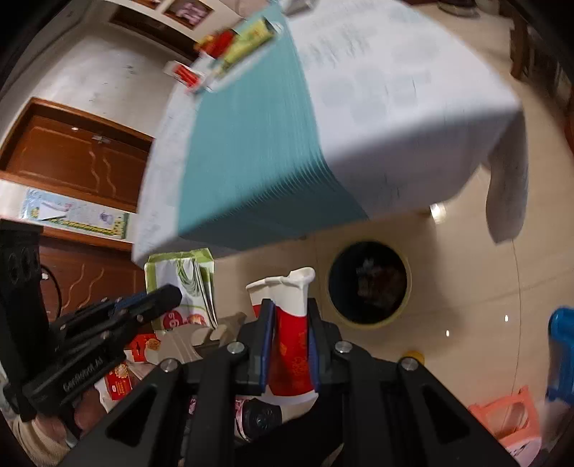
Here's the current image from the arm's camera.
**Question:** What is the distance between the camera and the point at (260, 200)? Answer in centimeters.
**Answer:** 20.5 cm or so.

**Question:** is the point at (402, 240) closer than 100 cm to the camera
**Answer:** Yes

**Question:** Which object lies further away from the lens, the point at (455, 117) or the yellow-rimmed bin seen at (369, 283)?
**Answer:** Probably the yellow-rimmed bin seen at (369, 283).

